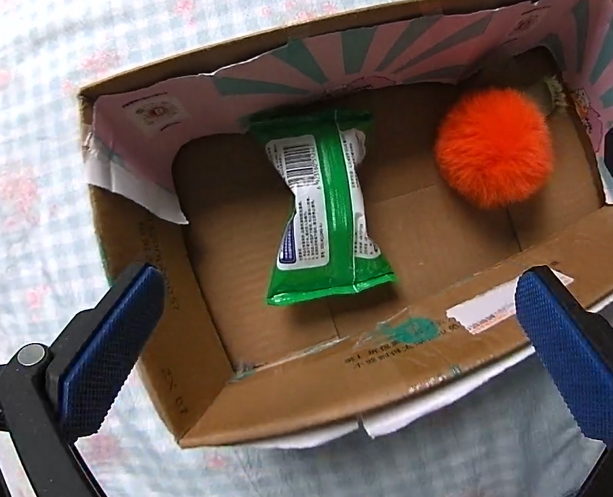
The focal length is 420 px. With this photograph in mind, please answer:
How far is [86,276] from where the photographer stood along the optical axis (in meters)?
0.272

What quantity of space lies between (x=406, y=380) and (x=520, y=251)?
14.4 centimetres

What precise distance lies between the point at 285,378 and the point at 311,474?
0.113 meters

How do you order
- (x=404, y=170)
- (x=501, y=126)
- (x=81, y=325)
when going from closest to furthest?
(x=81, y=325), (x=501, y=126), (x=404, y=170)

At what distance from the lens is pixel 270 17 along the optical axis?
26.3 centimetres

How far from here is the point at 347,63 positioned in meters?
0.209

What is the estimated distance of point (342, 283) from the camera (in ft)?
0.808

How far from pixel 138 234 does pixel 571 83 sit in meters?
0.305

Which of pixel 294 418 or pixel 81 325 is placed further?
pixel 294 418

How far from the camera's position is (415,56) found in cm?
21.4

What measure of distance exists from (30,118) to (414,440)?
372mm

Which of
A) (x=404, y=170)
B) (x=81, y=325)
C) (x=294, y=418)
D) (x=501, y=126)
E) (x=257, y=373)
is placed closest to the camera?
(x=81, y=325)

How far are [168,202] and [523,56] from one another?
267 millimetres

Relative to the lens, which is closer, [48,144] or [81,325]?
[81,325]

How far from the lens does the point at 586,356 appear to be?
0.241 ft

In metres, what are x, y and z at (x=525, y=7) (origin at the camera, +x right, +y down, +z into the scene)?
(0.121, -0.128, 0.179)

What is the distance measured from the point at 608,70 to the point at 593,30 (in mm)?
29

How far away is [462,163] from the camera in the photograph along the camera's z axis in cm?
22.4

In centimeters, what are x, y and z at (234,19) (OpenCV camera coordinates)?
(-5.5, -16.0, 26.3)

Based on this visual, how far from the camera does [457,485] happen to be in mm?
275

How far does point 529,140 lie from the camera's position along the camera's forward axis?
0.689ft

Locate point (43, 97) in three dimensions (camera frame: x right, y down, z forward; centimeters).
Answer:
(-21.0, -10.3, 26.5)
